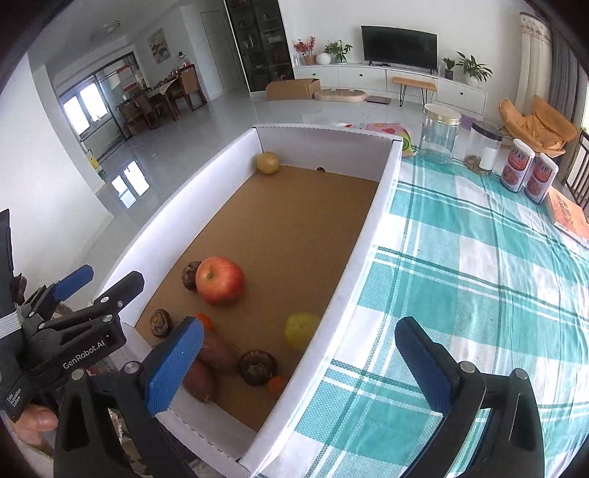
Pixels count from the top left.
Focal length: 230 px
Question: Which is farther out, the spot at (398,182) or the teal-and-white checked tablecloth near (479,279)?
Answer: spot at (398,182)

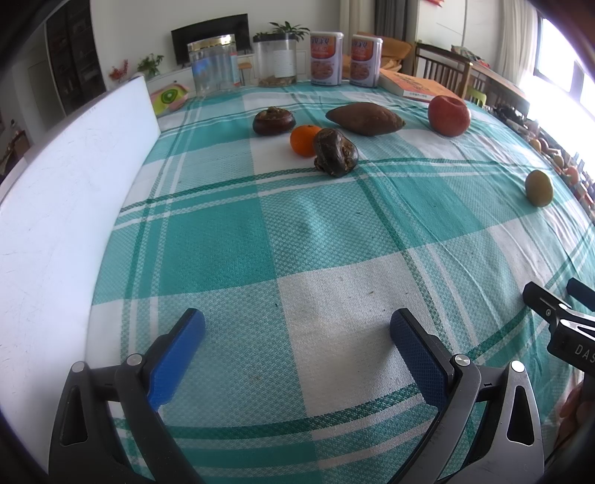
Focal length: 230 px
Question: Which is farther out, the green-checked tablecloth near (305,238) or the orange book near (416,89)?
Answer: orange book

